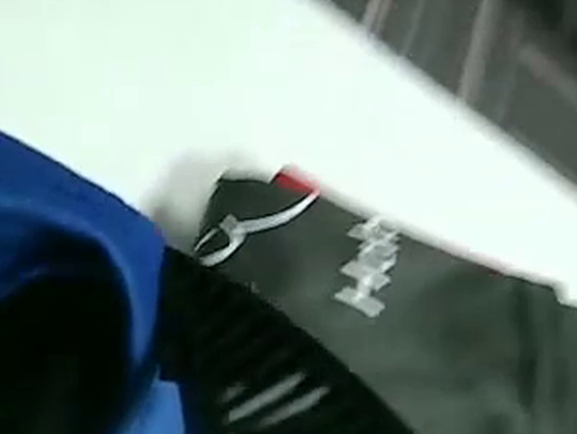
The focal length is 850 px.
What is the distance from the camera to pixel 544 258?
0.505 meters

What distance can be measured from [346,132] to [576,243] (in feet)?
0.527

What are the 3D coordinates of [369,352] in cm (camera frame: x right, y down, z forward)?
(2.9, 5.0, 32.5)

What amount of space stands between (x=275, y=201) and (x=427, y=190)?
14.6 cm

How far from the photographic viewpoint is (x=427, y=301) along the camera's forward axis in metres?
0.351

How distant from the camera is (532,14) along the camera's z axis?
1888 mm

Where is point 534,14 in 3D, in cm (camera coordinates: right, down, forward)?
(53.2, -44.3, 189.3)

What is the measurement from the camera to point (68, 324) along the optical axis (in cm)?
11.7

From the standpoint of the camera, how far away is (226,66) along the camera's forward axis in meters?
0.433

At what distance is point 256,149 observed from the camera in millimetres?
425

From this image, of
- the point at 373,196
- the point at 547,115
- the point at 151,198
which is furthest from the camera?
the point at 547,115

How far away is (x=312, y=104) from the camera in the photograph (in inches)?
17.94

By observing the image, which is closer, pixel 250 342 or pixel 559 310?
pixel 250 342

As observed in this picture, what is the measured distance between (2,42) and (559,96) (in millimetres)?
1616

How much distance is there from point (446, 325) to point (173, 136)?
151mm

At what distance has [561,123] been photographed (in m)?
1.791

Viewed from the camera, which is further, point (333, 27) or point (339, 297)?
point (333, 27)

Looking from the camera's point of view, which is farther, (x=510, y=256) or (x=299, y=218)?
(x=510, y=256)

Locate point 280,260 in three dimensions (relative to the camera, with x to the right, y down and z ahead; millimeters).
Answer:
(-3, 17, 335)

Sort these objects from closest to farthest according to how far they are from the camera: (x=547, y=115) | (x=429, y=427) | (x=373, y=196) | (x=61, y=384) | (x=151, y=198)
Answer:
(x=61, y=384)
(x=429, y=427)
(x=151, y=198)
(x=373, y=196)
(x=547, y=115)

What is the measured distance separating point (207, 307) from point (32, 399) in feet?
0.097

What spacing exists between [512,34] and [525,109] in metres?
0.184

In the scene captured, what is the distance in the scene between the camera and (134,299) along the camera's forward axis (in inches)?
4.87
